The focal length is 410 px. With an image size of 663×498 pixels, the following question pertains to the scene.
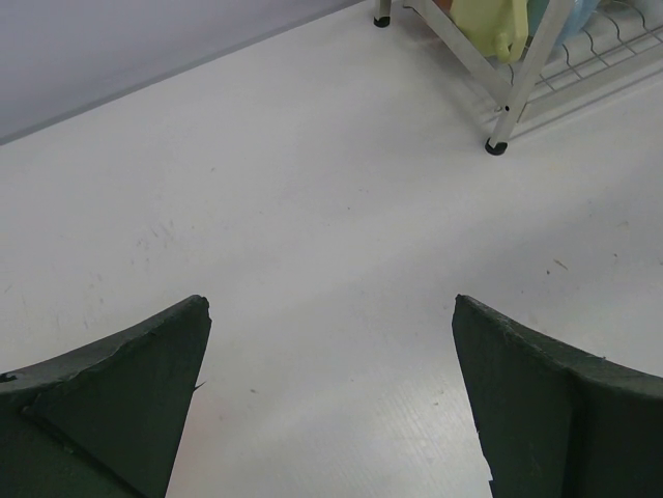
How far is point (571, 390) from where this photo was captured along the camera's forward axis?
7.4 cm

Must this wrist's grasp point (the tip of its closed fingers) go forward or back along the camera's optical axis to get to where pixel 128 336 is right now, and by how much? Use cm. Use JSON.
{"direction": "back", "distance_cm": 5.0}

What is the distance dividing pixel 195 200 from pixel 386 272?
0.229 m

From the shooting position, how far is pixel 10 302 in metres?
0.414

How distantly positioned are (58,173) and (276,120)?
270 millimetres

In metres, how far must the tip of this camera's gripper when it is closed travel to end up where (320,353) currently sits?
0.239

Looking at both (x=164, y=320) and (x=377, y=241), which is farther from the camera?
(x=377, y=241)

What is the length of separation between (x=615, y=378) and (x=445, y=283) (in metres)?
0.332

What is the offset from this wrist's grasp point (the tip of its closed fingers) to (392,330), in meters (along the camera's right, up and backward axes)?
(0.056, -0.054, -0.232)

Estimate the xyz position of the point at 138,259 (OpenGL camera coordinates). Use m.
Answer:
(-0.205, -0.007, -0.428)

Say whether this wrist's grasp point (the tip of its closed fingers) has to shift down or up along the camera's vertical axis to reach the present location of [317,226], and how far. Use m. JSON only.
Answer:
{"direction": "up", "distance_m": 0.046}

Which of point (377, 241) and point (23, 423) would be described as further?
point (377, 241)

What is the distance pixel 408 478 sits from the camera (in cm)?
32.8

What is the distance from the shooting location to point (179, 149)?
0.491 meters

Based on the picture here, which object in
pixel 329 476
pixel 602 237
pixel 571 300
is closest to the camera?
pixel 329 476

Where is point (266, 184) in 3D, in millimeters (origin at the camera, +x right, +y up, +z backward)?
(-74, 78, -462)

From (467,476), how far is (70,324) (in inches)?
15.48

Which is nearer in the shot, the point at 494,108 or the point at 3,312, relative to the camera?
the point at 3,312

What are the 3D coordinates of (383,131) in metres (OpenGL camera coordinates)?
(0.062, 0.146, -0.487)

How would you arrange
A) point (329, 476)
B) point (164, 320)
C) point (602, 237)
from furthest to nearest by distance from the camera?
point (602, 237), point (329, 476), point (164, 320)

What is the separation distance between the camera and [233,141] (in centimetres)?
49.3

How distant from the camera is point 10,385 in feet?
0.216

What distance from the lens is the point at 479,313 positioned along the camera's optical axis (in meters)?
0.122

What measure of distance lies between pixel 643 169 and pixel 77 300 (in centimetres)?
62.4

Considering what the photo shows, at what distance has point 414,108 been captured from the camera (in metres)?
0.502

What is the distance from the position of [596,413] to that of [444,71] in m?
0.540

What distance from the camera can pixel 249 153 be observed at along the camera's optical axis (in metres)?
0.483
